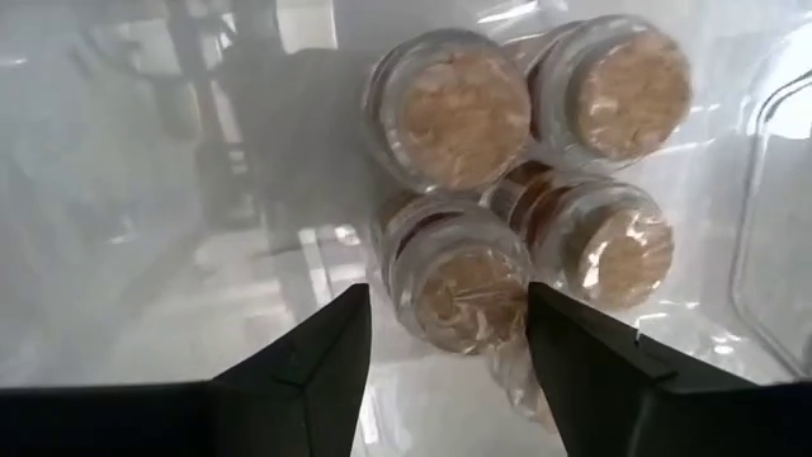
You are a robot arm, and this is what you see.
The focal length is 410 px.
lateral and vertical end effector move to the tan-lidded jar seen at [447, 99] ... 0.00 meters to the left / 0.05 meters up
